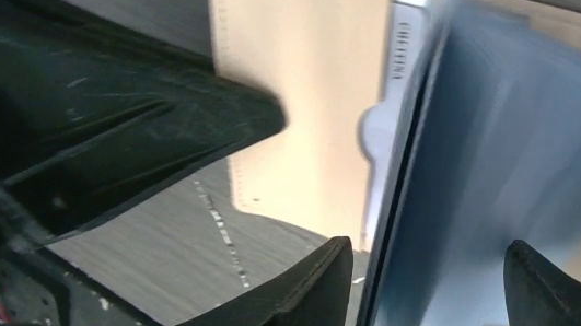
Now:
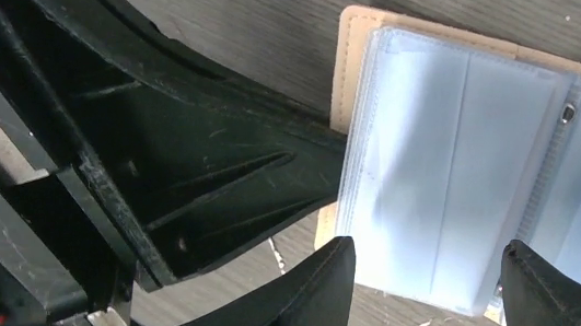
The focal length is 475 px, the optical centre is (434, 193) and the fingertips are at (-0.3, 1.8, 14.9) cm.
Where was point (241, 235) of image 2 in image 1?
[126, 191]
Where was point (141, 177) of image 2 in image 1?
out of view
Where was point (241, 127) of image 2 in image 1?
[104, 75]
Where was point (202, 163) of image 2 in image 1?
[67, 115]
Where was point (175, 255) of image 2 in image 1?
[50, 212]
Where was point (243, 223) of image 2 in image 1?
[133, 178]
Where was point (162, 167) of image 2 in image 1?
[19, 121]
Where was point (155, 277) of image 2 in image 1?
[28, 235]
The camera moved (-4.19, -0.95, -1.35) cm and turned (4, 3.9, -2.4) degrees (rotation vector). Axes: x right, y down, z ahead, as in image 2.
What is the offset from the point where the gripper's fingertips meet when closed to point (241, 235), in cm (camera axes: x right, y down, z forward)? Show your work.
In image 1: (126, 191)
Lens distortion: small
Corrected for the turn = (126, 191) rotated by (-4, -3.9, 2.4) degrees = (77, 211)
Shift in x = 77 - 241 = -164 px
Pixels from centre = 77 - 434 = -357 px
Depth = (focal length · move right - pixels from centre · move ahead) / shift = (475 · (-4.19) - (-357) · (-1.35)) / (-164) = (-1990.25 - 481.95) / (-164) = -2472.2 / (-164) = 15.1 cm
Right of the camera = (x - centre x) · depth / focal length = (241 - 434) · 15.1 / 475 = -6.1 cm
Down from the camera = (y - centre y) · depth / focal length = (235 - 193) · 15.1 / 475 = 1.3 cm
From the fingertips = (right, down, depth) - fingertips = (-6.1, 1.3, 15.1) - (-0.3, 1.8, 14.9) = (-5.8, -0.5, 0.2) cm
Between the fingers? no
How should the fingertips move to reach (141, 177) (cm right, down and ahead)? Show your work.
In image 1: out of view, so can't triangulate
Estimated depth ≈ 13.4 cm
Right of the camera = (x - centre x) · depth / focal length = (141 - 434) · 13.4 / 475 = -8.3 cm
Down from the camera = (y - centre y) · depth / focal length = (177 - 193) · 13.4 / 475 = -0.5 cm
From the fingertips = (right, down, depth) - fingertips = (-8.3, -0.5, 13.4) - (-0.3, 1.8, 14.9) = (-8.0, -2.3, -1.5) cm
Between the fingers? no
